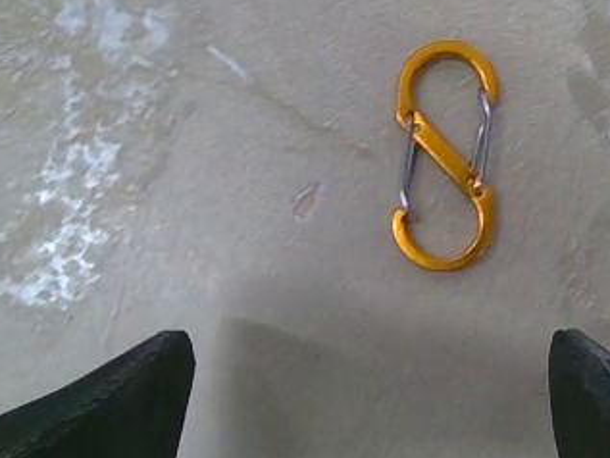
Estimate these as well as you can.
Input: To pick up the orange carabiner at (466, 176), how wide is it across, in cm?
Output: Roughly 1.9 cm
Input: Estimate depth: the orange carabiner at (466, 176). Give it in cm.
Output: Roughly 16.7 cm
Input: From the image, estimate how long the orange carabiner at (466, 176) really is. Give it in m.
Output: Roughly 0.051 m
